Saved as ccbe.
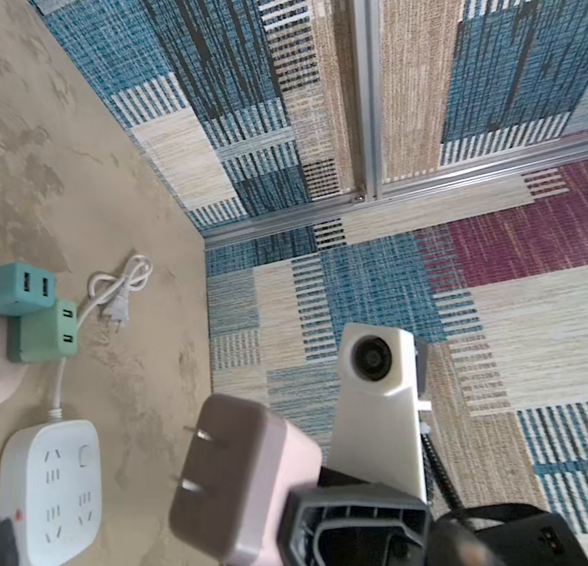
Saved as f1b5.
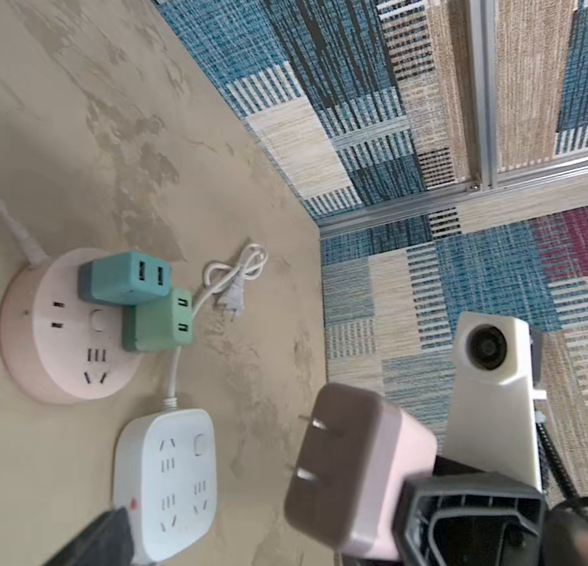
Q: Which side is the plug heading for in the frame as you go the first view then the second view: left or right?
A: right
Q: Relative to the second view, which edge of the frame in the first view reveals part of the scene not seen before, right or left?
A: right
